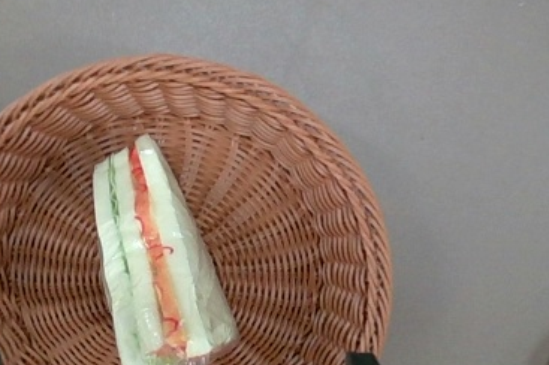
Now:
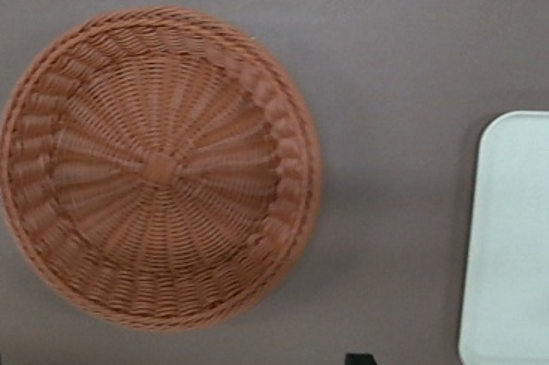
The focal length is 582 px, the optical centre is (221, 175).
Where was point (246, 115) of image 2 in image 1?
[297, 241]
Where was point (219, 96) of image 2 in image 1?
[272, 206]
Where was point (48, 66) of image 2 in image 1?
[63, 99]
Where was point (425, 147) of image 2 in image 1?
[494, 341]
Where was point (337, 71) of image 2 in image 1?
[423, 218]
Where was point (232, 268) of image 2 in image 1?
out of view
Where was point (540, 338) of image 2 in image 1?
out of view
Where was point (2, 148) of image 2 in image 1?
out of view
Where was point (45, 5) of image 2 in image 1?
[79, 8]
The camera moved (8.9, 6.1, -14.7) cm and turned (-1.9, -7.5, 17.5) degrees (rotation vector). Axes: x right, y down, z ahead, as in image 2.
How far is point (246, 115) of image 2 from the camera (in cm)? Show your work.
Same point in image 1: (297, 241)
Lens distortion: small
Without the rotation = (297, 241) rotated by (1.9, 7.5, -17.5) degrees = (389, 185)
Shift in x = 389 - 246 = 143 px
Pixels from centre = 389 - 221 = 168 px
Depth = (focal length * move right - pixels from centre * move ahead) / shift = (582 * 8.9 - 168 * (-14.7)) / 143 = (5179.8 - (-2469.6)) / 143 = 7649.4 / 143 = 53.5 cm
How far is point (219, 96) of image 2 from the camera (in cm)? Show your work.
Same point in image 1: (272, 206)
Lens distortion: small
Without the rotation = (272, 206) rotated by (1.9, 7.5, -17.5) degrees = (353, 159)
Shift in x = 353 - 219 = 134 px
Pixels from centre = 353 - 221 = 132 px
Depth = (focal length * move right - pixels from centre * move ahead) / shift = (582 * 8.9 - 132 * (-14.7)) / 134 = (5179.8 - (-1940.4)) / 134 = 7120.2 / 134 = 53.1 cm
